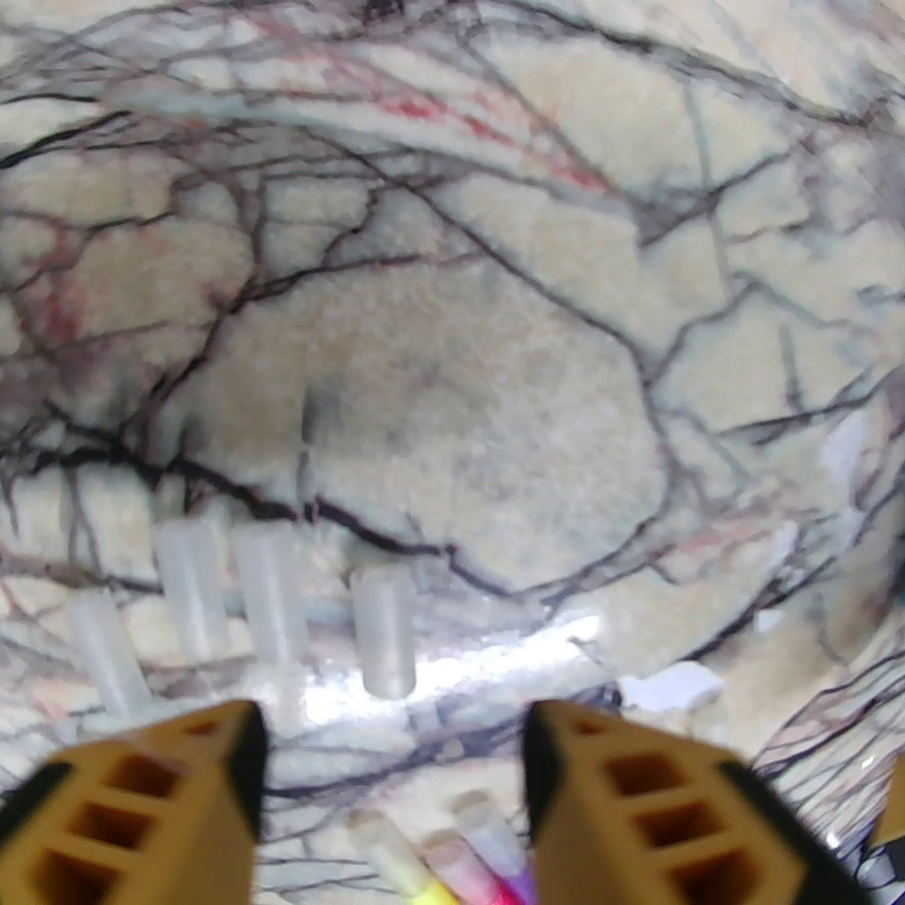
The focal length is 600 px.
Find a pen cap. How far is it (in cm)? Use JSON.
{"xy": [265, 551], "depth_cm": 15.0}
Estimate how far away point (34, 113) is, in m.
0.124
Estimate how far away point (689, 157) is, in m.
0.154
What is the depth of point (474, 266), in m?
0.149
